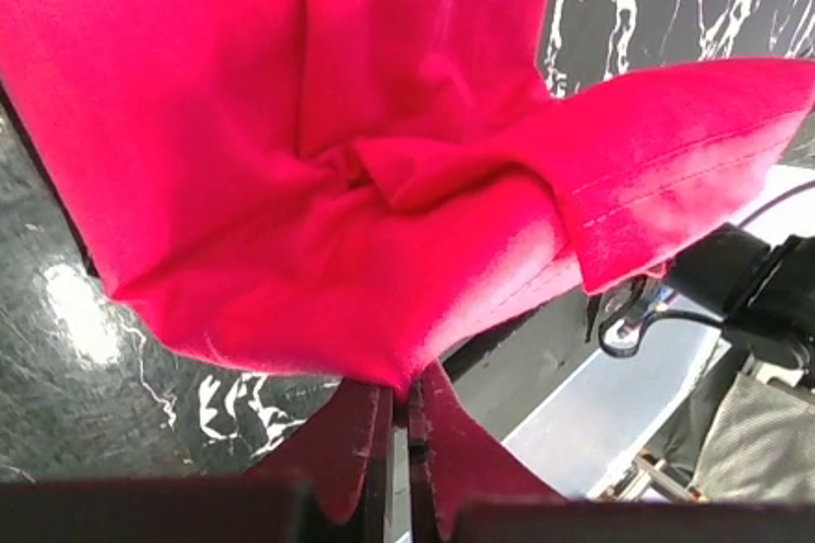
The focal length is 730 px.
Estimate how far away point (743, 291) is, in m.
0.489
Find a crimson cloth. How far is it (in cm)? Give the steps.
Position in the image: (258, 26)
Edges: (12, 101), (814, 101)
Size in pixels = 814 - 12 = 802 px
True size ~ 20.3 cm
Depth = focal length * true size / size in pixels = 730 * 20.3 / 802 = 18.5 cm
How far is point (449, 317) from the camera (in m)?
0.148
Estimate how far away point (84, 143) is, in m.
0.160
